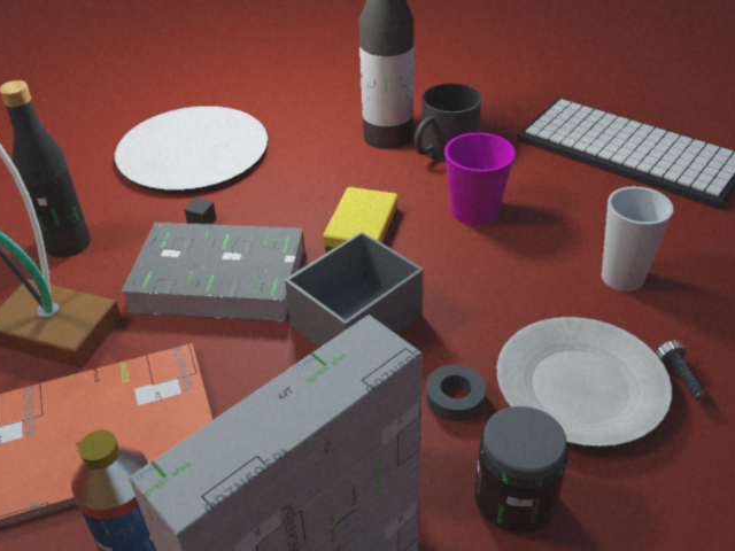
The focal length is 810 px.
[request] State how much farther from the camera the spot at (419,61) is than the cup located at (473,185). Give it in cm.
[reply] From the camera, the spot at (419,61) is more distant than the cup located at (473,185) by 40.4 cm.
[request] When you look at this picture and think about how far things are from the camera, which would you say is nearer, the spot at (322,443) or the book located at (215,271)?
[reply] Looking at the spot at (322,443) and the book located at (215,271), the camera sits closer to the spot at (322,443).
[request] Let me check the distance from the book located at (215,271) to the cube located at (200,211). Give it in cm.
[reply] The actual distance between the book located at (215,271) and the cube located at (200,211) is close to 13.4 cm.
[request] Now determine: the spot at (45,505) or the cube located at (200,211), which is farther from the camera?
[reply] As for the spot at (45,505) and the cube located at (200,211), the farther away is the cube located at (200,211).
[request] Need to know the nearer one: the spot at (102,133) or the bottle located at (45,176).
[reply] Out of the spot at (102,133) and the bottle located at (45,176), closest to the camera is the bottle located at (45,176).
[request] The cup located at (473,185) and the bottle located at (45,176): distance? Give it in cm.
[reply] The segment joining the cup located at (473,185) and the bottle located at (45,176) has a length of 52.3 cm.
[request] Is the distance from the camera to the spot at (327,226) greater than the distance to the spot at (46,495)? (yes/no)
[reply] Yes.
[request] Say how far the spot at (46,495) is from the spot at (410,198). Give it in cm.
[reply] Taking depth into account, the spot at (46,495) and the spot at (410,198) are 60.1 cm apart.
